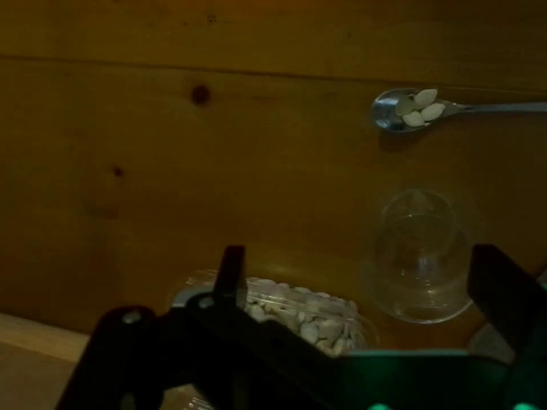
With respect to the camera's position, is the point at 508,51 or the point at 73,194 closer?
the point at 508,51

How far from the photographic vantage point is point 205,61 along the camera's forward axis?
14.36 inches

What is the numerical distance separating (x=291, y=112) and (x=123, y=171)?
183 mm

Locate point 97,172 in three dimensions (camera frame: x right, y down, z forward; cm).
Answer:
(-18.0, -3.3, 43.0)

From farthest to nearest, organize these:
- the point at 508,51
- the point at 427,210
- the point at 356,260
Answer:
the point at 356,260, the point at 427,210, the point at 508,51

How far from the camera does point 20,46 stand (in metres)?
0.42

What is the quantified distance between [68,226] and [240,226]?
0.20 metres

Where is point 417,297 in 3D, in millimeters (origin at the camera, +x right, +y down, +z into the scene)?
(126, 81, 363)

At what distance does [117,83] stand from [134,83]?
0.02 metres

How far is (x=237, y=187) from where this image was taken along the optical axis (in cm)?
38.7

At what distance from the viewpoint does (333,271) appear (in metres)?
0.38

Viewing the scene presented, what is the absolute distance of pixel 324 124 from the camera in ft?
1.14

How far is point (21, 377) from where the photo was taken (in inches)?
17.50

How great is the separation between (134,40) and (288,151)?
17.3cm

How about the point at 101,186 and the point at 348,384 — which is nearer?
the point at 348,384

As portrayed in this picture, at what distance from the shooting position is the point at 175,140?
1.292 feet

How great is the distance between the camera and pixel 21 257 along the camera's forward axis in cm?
49.3

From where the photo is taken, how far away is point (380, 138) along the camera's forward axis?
33.8cm

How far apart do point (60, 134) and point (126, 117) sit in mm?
82

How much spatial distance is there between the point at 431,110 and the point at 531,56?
7.4cm

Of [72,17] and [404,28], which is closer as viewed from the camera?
[404,28]

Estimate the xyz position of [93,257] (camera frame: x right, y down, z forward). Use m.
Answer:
(-0.197, 0.057, 0.462)

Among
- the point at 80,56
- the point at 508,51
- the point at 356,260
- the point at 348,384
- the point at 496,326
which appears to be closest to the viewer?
the point at 348,384
